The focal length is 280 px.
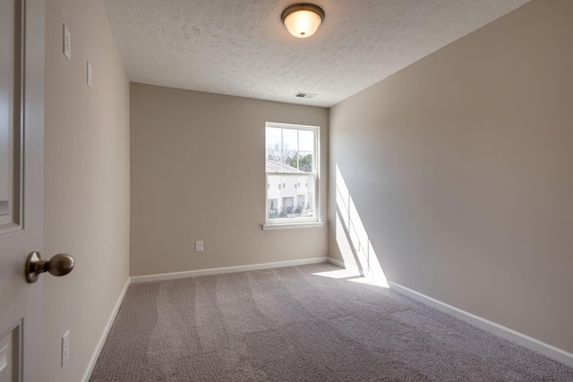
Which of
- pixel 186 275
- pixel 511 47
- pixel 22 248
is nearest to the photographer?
pixel 22 248

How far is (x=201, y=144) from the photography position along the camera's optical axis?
3725 mm

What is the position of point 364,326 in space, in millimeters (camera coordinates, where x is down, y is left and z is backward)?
(1123, -651, -2357)

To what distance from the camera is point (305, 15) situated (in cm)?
205

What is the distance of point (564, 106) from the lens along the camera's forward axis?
1836 millimetres

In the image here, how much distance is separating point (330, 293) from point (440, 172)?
1.67 meters

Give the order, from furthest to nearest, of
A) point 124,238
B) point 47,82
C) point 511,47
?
point 124,238 → point 511,47 → point 47,82

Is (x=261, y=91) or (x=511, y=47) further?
(x=261, y=91)

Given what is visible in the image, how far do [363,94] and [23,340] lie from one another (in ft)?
12.4

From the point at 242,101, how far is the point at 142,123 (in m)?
1.30

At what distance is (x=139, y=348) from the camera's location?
6.64 feet

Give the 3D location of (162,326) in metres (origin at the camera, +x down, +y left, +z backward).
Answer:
(1.12, 1.02, -2.34)

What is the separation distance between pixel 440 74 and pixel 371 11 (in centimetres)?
101

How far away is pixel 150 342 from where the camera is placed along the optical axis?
211 cm

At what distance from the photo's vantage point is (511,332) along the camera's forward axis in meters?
2.12

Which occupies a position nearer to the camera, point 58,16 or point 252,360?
point 58,16

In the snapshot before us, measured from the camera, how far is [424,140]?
111 inches

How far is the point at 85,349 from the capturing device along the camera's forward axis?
166 centimetres

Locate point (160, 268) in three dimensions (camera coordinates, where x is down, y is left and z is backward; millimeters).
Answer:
(970, 1567, -3535)

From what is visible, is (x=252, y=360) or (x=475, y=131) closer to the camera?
(x=252, y=360)

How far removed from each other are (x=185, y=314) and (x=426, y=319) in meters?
2.13

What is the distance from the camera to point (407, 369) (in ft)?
5.84

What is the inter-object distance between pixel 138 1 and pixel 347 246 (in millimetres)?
3468
